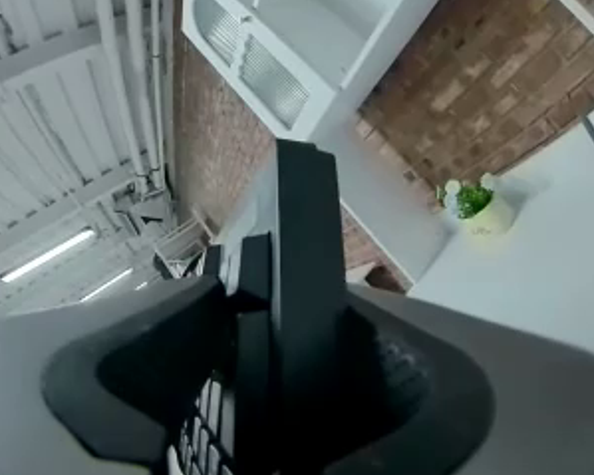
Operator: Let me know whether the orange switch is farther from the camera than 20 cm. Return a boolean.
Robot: I can't spot any orange switch.
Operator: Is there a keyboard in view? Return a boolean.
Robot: true
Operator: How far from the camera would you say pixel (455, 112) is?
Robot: 74.3 cm from the camera.
